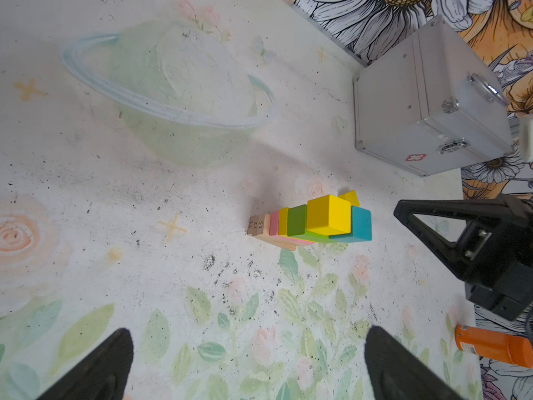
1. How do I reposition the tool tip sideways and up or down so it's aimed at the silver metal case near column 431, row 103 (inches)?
11.2 in right, 2.1 in up
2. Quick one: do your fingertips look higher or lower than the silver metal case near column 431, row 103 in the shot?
lower
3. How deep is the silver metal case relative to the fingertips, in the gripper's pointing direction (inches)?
13.0 in
